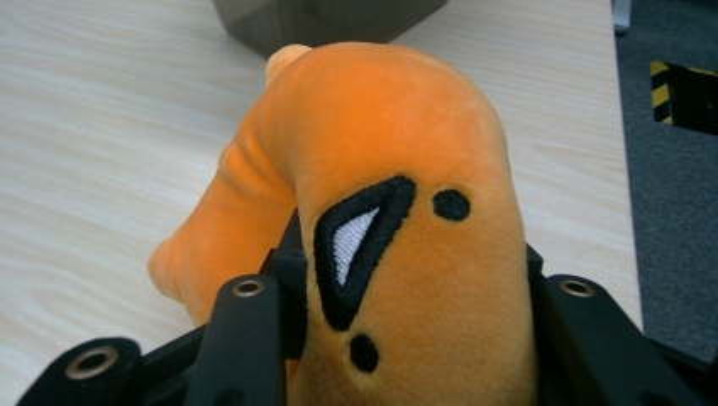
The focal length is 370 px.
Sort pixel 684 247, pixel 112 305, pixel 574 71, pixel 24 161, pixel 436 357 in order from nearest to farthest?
pixel 436 357
pixel 112 305
pixel 24 161
pixel 574 71
pixel 684 247

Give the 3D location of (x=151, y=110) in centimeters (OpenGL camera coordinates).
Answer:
(-14.9, 6.6, -26.4)

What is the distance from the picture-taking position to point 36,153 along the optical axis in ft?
0.791

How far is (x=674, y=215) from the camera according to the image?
0.970 m

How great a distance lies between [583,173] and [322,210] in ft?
0.730

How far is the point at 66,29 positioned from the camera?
1.059ft

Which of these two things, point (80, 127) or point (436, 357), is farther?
point (80, 127)

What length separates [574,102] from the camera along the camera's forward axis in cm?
27.3

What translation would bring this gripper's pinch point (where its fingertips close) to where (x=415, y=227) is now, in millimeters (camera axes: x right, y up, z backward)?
(2, 2, 45)

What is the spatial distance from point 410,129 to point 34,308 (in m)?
0.216

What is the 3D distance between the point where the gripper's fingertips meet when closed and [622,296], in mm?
155

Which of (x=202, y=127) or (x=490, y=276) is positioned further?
(x=202, y=127)

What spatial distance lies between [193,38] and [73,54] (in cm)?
9.6

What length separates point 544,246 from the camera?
20.5 centimetres

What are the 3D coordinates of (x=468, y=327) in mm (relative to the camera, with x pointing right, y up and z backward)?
(19, -21, -62)

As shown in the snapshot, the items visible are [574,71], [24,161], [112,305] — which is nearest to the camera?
[112,305]

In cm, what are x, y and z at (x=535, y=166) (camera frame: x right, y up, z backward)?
(11.5, 2.3, -23.8)

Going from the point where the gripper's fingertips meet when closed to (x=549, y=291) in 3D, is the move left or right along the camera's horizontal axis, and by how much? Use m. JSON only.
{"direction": "right", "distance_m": 0.028}

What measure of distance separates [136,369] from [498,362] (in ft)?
0.193

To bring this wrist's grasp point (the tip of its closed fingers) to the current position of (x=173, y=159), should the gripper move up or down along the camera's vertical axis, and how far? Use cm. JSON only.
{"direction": "up", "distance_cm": 3.4}

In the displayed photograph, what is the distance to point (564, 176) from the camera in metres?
0.233

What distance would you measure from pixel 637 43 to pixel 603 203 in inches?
64.84

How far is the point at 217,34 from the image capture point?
12.59 inches

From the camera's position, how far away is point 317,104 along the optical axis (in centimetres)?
8.3

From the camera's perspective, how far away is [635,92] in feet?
4.114

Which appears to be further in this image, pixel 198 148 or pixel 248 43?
pixel 248 43

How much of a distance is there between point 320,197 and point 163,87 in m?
0.264
